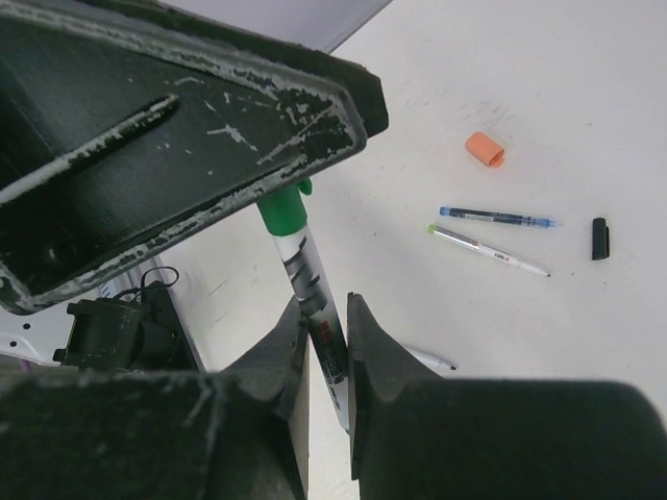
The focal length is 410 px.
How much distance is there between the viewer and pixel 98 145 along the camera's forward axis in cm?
7.8

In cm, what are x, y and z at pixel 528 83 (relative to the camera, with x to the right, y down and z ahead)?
(22.8, -19.9, 47.3)

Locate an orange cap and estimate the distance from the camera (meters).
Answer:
(485, 148), 0.449 meters

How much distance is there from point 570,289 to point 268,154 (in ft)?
1.29

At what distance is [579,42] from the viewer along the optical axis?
1.530 feet

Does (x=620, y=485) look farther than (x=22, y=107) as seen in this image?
No

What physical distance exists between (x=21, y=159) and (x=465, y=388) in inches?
3.76

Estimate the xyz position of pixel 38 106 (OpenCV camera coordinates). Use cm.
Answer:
(-5.7, -2.8, 7.7)

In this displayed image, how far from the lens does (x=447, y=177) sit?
0.47 m

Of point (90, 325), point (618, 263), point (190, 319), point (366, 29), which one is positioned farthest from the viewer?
point (366, 29)

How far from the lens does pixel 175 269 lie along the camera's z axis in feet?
1.91

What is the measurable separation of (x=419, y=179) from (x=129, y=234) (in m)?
0.43

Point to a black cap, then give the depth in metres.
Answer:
[599,238], 0.380 metres

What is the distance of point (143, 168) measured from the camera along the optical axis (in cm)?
7.9

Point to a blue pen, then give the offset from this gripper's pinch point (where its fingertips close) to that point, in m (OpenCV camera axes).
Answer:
(498, 218), offset (0.174, -0.054, 0.276)

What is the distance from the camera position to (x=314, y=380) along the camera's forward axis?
1.477ft

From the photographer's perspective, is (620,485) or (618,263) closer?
(620,485)

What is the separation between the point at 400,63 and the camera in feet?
1.83

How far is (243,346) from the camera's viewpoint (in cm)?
50.1

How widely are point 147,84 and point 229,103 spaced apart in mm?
16
